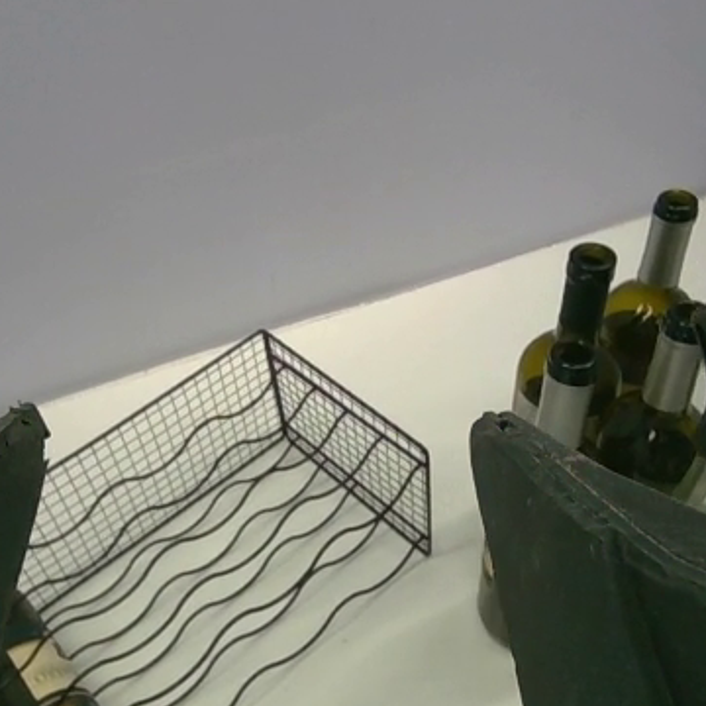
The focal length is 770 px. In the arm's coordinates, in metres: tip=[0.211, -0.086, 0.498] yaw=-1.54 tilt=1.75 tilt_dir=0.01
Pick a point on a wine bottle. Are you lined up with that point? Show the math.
Wine bottle: at (648, 446)
Where the gripper would land if it went straight down: below the image
Error right in the image ≈ 0.208 m
Error up in the image ≈ 0.227 m
Image right, in the arm's axes = (cos(yaw), sin(yaw)) = (cos(-1.54), sin(-1.54)) = (0.031, -1.000)
Image up, in the arm's axes = (-sin(yaw), cos(yaw)) = (1.000, 0.031)
Move = error right · image right + error up · image up = 0.208 · (0.031, -1.000) + 0.227 · (1.000, 0.031) = (0.233, -0.201) m
Target = tip + move = (0.211, -0.086) + (0.233, -0.201) = (0.444, -0.287) m
Distance to move = √(0.233² + (-0.201)²) = 0.308 m
Lined up (within 0.02 m)? 0.308 ≥ 0.02, so no
